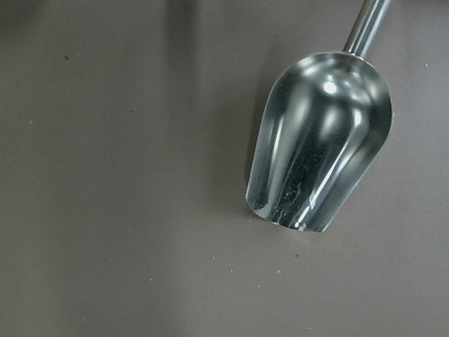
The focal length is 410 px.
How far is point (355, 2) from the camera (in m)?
0.35
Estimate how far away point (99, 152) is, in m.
0.33
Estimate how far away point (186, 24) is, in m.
0.34
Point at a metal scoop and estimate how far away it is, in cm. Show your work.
Position in the image: (328, 116)
Endpoints: (291, 66), (389, 97)
Span in pixels = sqrt((389 - 291)^2 + (97 - 66)^2) = 103 px
Real span ≈ 7.9 cm
Distance = focal length * real span / span in pixels = 410 * 7.9 / 103 = 31.4 cm
